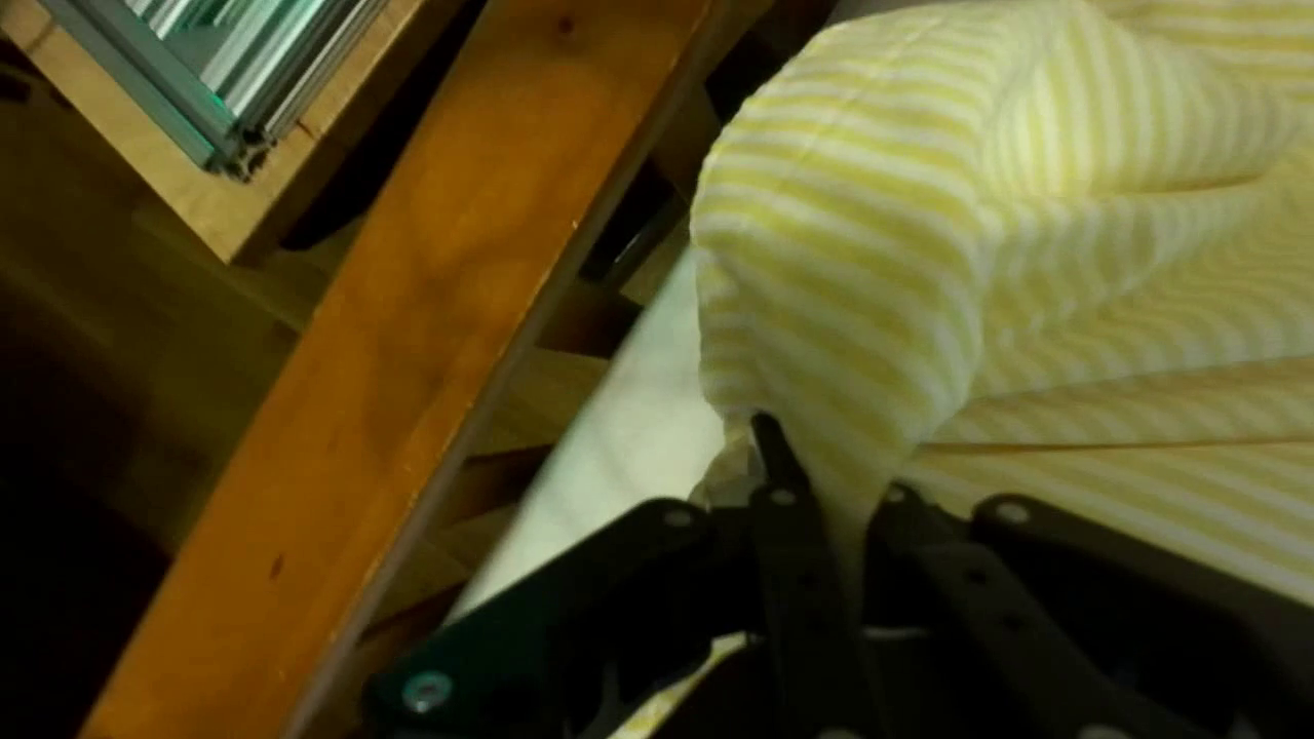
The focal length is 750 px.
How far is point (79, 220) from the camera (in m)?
1.415
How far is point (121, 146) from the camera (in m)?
0.493
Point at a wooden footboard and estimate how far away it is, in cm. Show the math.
Location: (412, 359)
Endpoints: (316, 309), (482, 412)
Apparent size = √((482 − 316)² + (412 − 309)²) = 195 px
Real size ≈ 6.6 cm
Distance from the camera = focal length × real size ÷ apparent size = 750 × 6.6 ÷ 195 = 25.4 cm
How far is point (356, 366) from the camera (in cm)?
24.2
